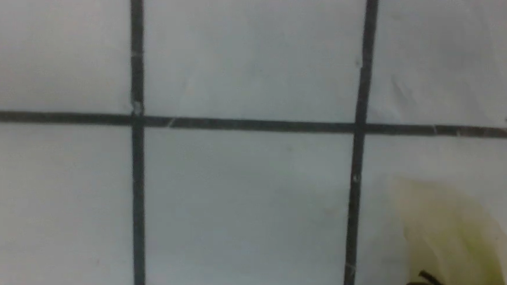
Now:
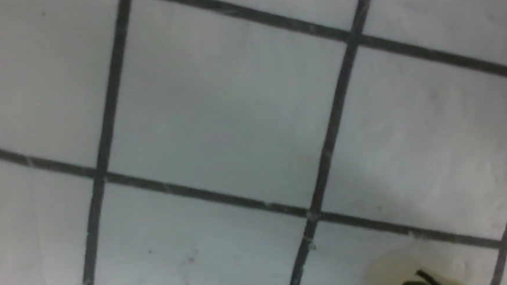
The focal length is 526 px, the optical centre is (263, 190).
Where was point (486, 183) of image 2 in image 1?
out of view
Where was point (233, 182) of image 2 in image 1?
out of view
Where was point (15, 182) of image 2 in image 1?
out of view
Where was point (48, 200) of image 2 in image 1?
out of view
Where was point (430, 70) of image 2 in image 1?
out of view
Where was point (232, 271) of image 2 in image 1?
out of view
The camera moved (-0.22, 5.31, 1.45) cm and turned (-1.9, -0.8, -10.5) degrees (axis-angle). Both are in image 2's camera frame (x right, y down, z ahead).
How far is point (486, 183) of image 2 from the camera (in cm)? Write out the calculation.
Same point in image 1: out of view, so can't triangulate
Depth by eye ≈ 12.5 cm
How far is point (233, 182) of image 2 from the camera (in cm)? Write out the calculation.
Same point in image 1: out of view, so can't triangulate
Depth by eye ≈ 12.0 cm
